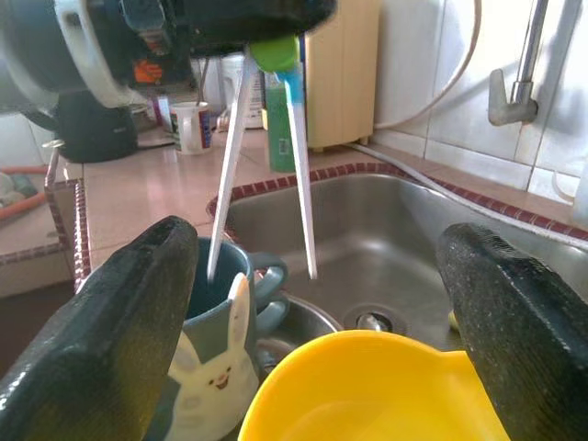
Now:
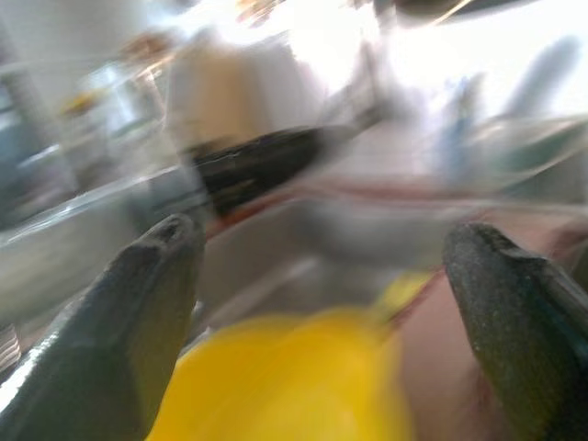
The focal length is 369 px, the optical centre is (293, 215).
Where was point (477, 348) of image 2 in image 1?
on the gripper
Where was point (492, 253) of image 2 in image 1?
on the gripper
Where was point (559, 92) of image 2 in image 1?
out of view
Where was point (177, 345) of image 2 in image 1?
on the gripper
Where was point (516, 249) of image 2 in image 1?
on the gripper
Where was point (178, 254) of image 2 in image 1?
on the gripper
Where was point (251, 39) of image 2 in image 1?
out of view
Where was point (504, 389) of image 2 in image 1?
on the gripper
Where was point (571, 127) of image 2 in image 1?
out of view
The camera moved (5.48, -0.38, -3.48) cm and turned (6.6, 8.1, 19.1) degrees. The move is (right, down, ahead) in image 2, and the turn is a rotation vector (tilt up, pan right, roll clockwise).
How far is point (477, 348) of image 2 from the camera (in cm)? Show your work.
In image 1: it moves with the camera, so can't triangulate
Depth by eye ≈ 8.4 cm
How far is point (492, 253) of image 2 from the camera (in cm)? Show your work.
In image 1: it moves with the camera, so can't triangulate
Depth by eye ≈ 7.9 cm
